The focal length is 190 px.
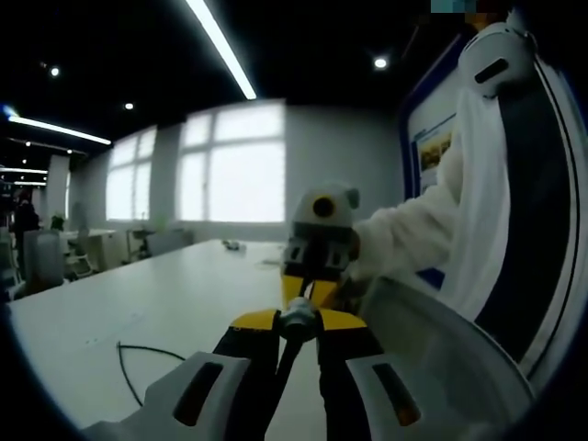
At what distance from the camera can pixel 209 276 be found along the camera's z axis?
91.4 centimetres

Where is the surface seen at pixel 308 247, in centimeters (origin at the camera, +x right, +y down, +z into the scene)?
(1.4, 3.1, 23.3)

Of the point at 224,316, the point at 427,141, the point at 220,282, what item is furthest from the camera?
the point at 427,141

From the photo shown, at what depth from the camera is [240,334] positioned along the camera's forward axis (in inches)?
3.05

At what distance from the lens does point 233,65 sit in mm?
1440

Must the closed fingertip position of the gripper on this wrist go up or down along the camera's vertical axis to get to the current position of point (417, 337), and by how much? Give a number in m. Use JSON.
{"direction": "down", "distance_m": 0.107}

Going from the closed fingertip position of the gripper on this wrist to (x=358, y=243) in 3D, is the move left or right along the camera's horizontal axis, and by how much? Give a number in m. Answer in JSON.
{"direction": "right", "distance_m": 0.097}

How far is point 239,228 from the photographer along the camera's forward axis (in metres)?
2.615

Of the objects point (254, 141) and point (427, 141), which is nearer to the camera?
point (427, 141)

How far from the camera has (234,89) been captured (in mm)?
2394

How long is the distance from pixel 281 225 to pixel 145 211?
2453 mm

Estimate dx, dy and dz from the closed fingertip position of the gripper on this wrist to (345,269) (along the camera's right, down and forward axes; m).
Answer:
(0.050, -0.007, 0.088)

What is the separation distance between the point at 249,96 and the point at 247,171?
3.433ft

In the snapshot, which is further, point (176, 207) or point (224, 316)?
point (176, 207)

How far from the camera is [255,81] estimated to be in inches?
87.93

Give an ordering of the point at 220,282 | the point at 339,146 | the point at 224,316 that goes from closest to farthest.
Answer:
the point at 224,316
the point at 220,282
the point at 339,146

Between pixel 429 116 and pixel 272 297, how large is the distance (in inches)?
87.55

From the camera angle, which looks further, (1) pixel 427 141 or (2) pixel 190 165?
(2) pixel 190 165

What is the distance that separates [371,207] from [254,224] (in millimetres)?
1590

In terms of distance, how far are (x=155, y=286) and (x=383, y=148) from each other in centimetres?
287.2

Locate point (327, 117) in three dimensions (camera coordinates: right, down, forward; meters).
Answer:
(0.430, -1.475, 2.441)

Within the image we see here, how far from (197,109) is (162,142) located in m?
0.843

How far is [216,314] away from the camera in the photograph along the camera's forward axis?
0.554 meters

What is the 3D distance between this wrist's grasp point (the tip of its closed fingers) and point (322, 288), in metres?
0.061

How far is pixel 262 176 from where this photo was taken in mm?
2553

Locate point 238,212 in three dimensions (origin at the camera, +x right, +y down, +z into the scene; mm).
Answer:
(-805, -129, 2604)

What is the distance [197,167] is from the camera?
258.7cm
